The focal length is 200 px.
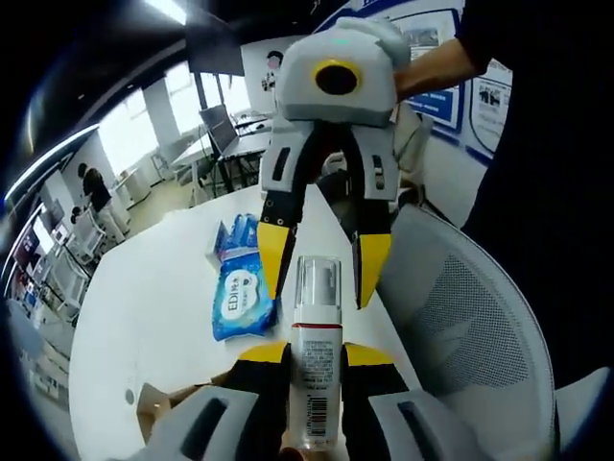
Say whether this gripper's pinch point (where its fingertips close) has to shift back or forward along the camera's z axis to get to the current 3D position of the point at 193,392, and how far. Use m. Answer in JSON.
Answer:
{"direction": "forward", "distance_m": 0.055}

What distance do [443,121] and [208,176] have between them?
260.2 centimetres

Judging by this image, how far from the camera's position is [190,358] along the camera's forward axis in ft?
0.965

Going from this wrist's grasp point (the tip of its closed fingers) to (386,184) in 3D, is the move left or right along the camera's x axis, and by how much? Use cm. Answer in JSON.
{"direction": "right", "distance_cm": 4.7}

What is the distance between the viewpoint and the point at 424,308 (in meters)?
0.276

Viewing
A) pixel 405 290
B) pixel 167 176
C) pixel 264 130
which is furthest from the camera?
pixel 167 176

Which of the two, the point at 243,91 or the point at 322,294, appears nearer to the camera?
the point at 322,294

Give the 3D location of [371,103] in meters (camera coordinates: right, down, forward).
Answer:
(0.034, -0.088, 0.096)

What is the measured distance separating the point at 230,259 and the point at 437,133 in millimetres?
1622

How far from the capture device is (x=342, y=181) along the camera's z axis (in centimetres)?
109.2

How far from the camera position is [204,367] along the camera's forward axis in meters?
0.283

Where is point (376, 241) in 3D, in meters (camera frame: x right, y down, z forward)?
(0.036, -0.005, 0.118)

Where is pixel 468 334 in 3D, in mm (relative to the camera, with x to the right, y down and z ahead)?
(204, 114, 196)

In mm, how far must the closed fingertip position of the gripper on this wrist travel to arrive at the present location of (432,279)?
227

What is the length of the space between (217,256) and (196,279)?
0.335ft

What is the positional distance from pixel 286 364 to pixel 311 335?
2.0cm

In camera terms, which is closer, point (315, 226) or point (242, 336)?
point (242, 336)

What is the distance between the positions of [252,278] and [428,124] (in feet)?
3.252

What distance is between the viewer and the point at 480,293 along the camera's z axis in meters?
0.192

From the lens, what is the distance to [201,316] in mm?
360

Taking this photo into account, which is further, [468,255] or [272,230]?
[468,255]

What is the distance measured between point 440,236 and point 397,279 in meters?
0.110

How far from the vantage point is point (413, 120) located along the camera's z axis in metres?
0.637

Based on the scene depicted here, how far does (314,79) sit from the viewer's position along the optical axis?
8.4 centimetres

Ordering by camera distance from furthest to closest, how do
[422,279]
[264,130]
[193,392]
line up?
[264,130], [422,279], [193,392]

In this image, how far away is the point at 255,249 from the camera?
0.421 meters

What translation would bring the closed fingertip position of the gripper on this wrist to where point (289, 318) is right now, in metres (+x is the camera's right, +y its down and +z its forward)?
(-0.045, 0.071, 0.217)
